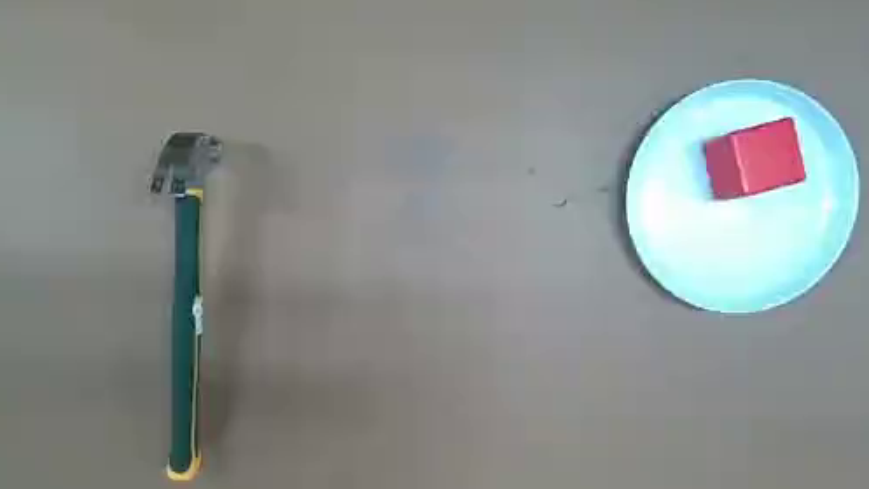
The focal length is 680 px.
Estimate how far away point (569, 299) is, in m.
0.565
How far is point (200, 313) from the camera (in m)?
0.542
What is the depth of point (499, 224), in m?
0.559
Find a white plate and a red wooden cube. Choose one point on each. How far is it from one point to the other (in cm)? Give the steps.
White plate: pixel (735, 252), depth ≈ 55.4 cm
Red wooden cube: pixel (754, 159), depth ≈ 49.7 cm
Offset in the image plane ≈ 6.5 cm
Depth offset = 55.4 - 49.7 = 5.7 cm
Total distance = sqrt(offset in the image plane^2 + depth offset^2) = sqrt(6.5^2 + 5.7^2) = 8.6 cm
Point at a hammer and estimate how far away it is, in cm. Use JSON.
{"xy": [184, 330], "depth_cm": 53.0}
